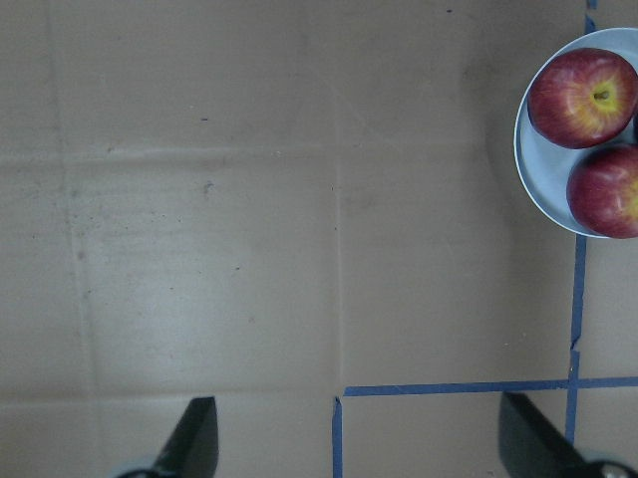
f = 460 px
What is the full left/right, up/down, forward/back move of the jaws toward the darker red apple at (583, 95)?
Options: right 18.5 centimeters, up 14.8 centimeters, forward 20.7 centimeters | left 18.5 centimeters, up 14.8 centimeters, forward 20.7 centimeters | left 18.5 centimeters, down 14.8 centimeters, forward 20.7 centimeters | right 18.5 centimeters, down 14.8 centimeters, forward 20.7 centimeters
right 18.5 centimeters, up 14.8 centimeters, forward 20.7 centimeters
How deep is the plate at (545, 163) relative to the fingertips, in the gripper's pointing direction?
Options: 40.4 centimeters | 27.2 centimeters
27.2 centimeters
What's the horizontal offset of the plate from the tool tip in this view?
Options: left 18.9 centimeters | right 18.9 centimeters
right 18.9 centimeters
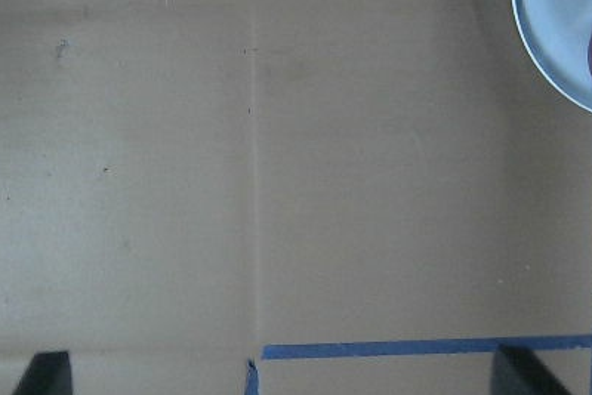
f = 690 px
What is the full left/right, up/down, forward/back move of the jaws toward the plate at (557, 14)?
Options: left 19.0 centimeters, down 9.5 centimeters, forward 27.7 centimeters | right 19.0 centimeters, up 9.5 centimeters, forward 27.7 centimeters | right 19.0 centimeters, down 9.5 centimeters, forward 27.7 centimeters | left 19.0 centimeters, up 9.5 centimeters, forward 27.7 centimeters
right 19.0 centimeters, up 9.5 centimeters, forward 27.7 centimeters
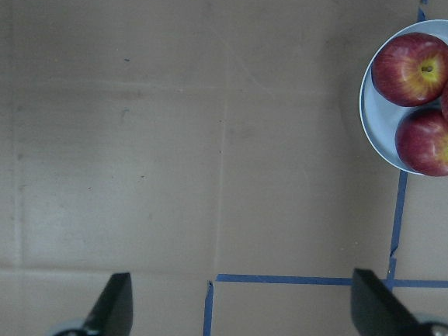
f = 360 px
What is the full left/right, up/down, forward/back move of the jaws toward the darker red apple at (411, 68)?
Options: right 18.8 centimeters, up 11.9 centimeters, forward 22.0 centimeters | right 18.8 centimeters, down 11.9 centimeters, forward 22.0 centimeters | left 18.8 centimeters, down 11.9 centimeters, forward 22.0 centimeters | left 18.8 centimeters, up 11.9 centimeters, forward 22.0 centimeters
right 18.8 centimeters, up 11.9 centimeters, forward 22.0 centimeters
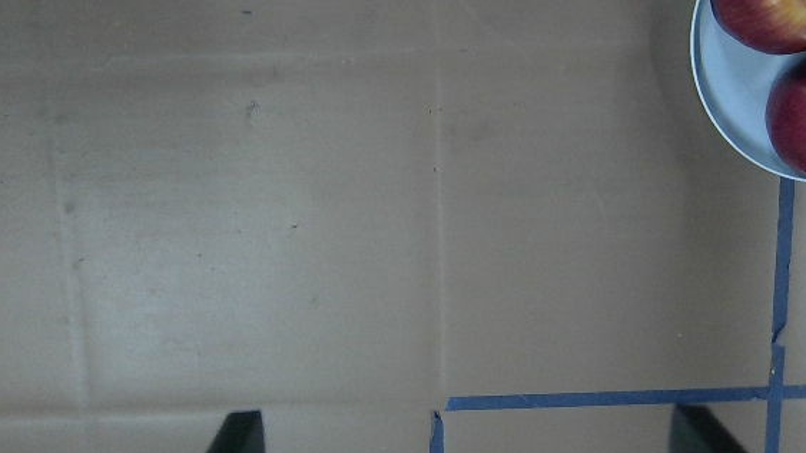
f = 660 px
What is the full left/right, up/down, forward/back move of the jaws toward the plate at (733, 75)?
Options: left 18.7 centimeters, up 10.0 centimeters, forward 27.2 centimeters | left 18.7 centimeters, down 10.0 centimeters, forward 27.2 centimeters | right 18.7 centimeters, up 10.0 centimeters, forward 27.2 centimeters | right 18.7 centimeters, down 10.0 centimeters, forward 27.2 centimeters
right 18.7 centimeters, up 10.0 centimeters, forward 27.2 centimeters
